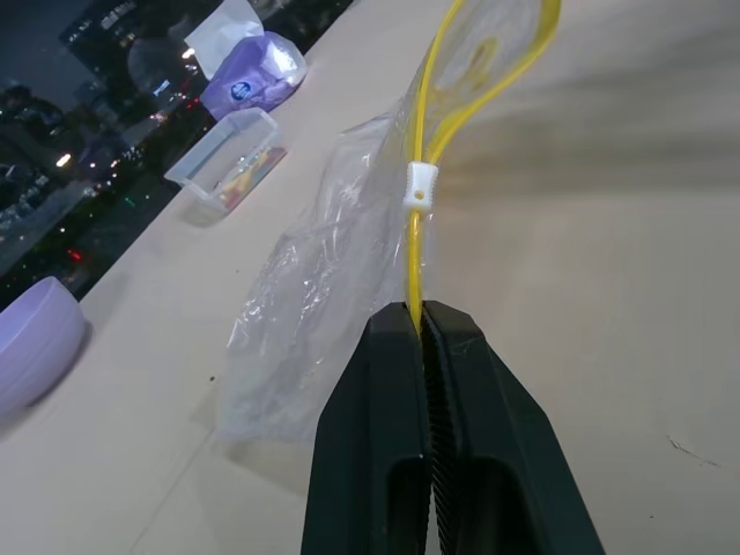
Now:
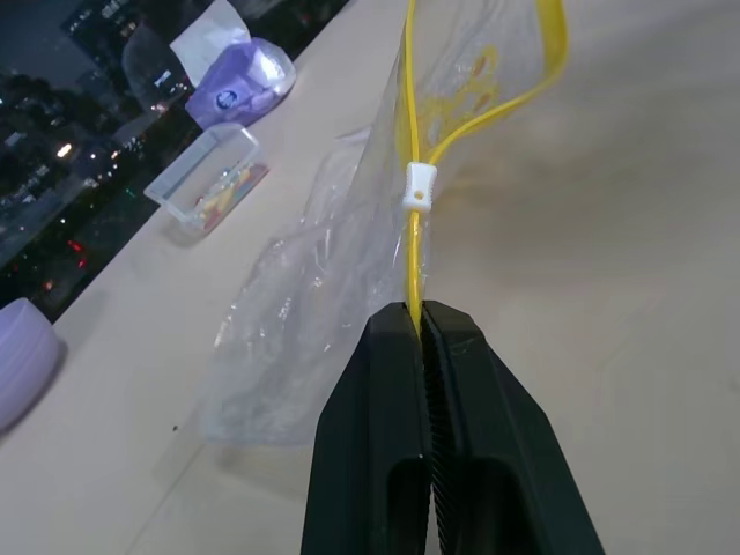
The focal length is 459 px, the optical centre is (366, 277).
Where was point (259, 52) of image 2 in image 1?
[272, 45]
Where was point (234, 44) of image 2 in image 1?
[247, 37]
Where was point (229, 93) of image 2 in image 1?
[243, 84]
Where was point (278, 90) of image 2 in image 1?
[290, 81]
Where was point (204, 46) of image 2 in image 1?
[218, 40]
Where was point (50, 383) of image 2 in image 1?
[75, 362]
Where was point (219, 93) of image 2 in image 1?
[233, 84]
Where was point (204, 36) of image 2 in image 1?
[218, 29]
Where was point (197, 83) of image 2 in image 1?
[211, 76]
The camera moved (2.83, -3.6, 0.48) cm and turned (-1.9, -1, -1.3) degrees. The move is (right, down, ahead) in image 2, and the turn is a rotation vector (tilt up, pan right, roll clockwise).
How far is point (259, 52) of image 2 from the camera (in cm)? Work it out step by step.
Same point in image 1: (272, 45)
Lens distortion: small
Without the rotation = (272, 45) rotated by (1.9, 1, 1.3) degrees = (284, 24)
Disparity in y = 24 - 52 = -28 px
Pixels from centre = 24 - 277 = -253 px
Depth = (focal length * move down - pixels from centre * move ahead) / disparity = (459 * (-3.6) - (-253) * 0.48) / (-28) = (-1652.4 - (-121.44)) / (-28) = -1530.96 / (-28) = 54.7 cm
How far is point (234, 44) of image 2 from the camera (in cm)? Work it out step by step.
Same point in image 1: (247, 37)
Lens distortion: small
Without the rotation = (247, 37) rotated by (1.9, 1, 1.3) degrees = (259, 16)
Disparity in y = 16 - 44 = -28 px
Pixels from centre = 16 - 277 = -261 px
Depth = (focal length * move down - pixels from centre * move ahead) / disparity = (459 * (-3.6) - (-261) * 0.48) / (-28) = (-1652.4 - (-125.28)) / (-28) = -1527.12 / (-28) = 54.5 cm
